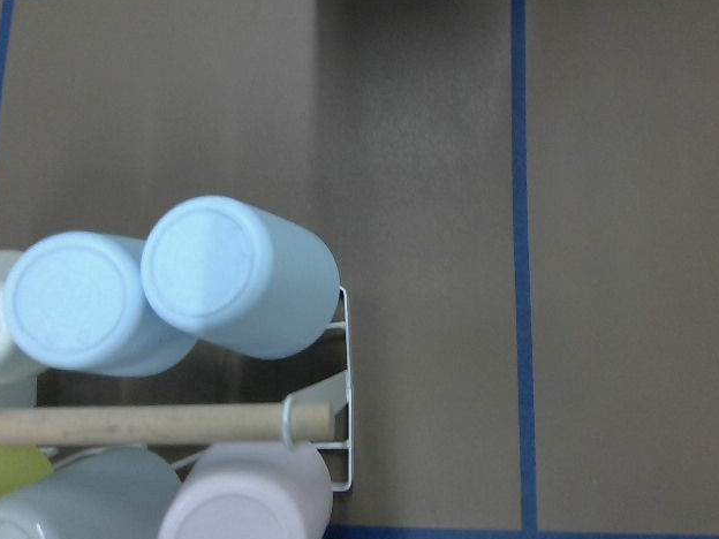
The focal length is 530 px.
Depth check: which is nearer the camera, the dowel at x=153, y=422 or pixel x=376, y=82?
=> The dowel at x=153, y=422.
